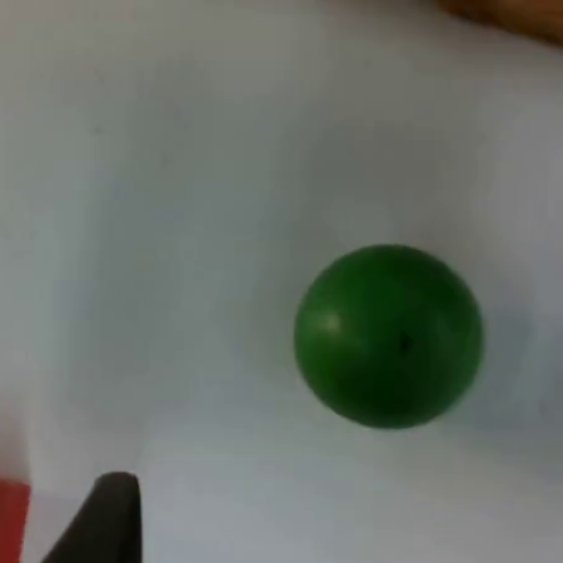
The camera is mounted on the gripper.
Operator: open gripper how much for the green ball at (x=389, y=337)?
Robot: 4 centimetres
